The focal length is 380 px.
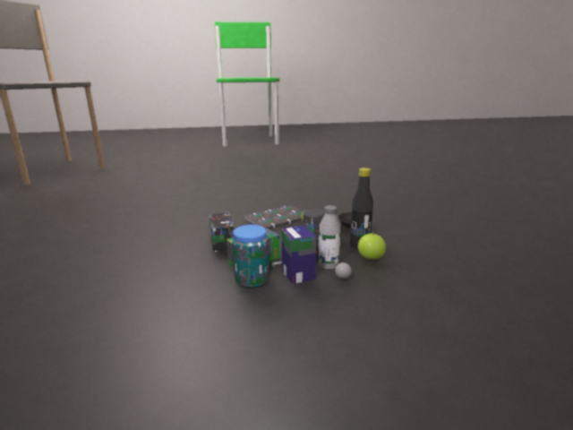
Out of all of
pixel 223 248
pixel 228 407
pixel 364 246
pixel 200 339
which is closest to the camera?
pixel 228 407

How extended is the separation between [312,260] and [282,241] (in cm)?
9.1

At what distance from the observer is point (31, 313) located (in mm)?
818

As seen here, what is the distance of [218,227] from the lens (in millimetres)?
1073

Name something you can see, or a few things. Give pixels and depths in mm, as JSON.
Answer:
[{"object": "jar", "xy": [251, 255], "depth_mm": 872}, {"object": "box", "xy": [220, 230], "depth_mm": 1077}, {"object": "book", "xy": [275, 217], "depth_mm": 1325}]

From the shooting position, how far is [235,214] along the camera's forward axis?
138.5cm

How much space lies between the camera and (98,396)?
0.60 meters

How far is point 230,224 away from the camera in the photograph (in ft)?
3.59

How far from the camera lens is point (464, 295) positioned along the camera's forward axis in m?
0.87

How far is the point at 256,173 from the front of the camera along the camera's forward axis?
6.423 ft

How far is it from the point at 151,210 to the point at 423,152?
5.712 ft

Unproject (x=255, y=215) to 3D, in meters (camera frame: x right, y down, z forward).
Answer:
(-0.110, 0.002, 1.344)

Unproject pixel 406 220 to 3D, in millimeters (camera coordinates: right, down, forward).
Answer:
(419, 20, 1308)

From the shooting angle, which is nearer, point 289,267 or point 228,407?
point 228,407

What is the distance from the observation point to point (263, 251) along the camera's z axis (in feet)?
2.90

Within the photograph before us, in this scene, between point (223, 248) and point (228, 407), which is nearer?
point (228, 407)

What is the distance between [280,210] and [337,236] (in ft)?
1.48

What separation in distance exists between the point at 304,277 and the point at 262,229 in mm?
159
